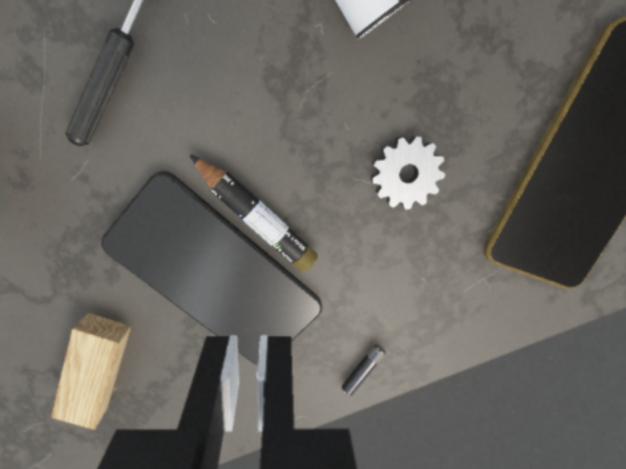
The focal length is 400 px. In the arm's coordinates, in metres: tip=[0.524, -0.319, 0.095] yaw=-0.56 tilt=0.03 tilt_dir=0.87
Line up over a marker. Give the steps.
Marker: pixel (257, 215)
Spot straight below the gripper: (265, 229)
Gap right in the image ≈ -0.004 m
Gap up in the image ≈ 0.009 m
Image right, in the arm's axes = (cos(yaw), sin(yaw)) = (cos(-0.56), sin(-0.56)) = (0.847, -0.531)
Image up, in the arm's axes = (-sin(yaw), cos(yaw)) = (0.531, 0.847)
Move = gap right · image right + gap up · image up = -0.004 · (0.847, -0.531) + 0.009 · (0.531, 0.847) = (0.001, 0.010) m
New position = tip + move = (0.524, -0.319) + (0.001, 0.010) = (0.525, -0.309) m
Distance to move = √(0.001² + 0.010²) = 0.010 m
Lined up before moving (within 0.02 m)? 0.010 < 0.02, so yes
